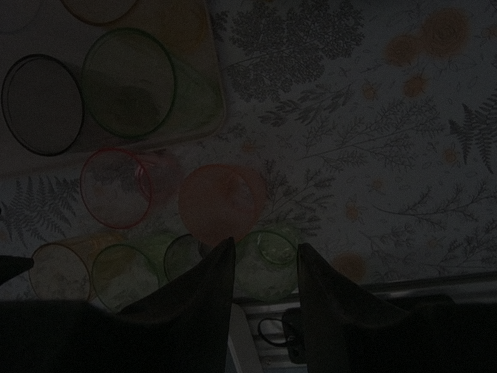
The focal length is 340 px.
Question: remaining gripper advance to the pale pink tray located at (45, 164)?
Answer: 254mm

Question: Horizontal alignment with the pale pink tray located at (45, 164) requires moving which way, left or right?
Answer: Left

